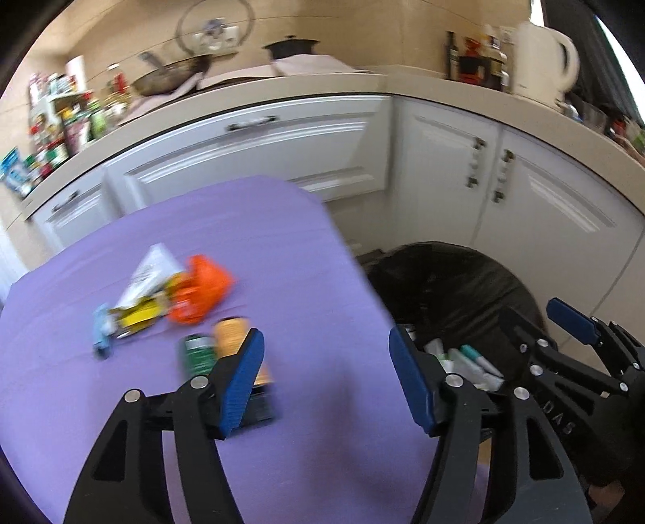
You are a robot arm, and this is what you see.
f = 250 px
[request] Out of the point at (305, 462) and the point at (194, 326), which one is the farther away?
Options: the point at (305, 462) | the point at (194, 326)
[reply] the point at (194, 326)
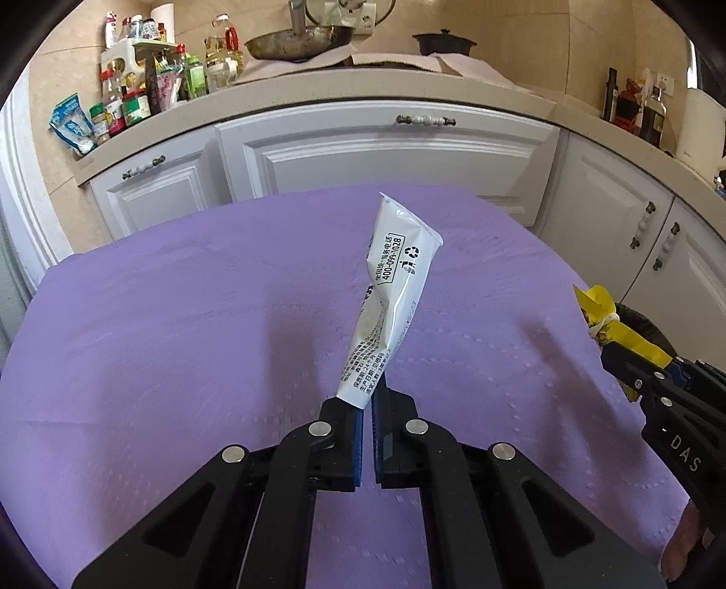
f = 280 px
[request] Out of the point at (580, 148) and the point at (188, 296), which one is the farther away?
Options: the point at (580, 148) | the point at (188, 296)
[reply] the point at (580, 148)
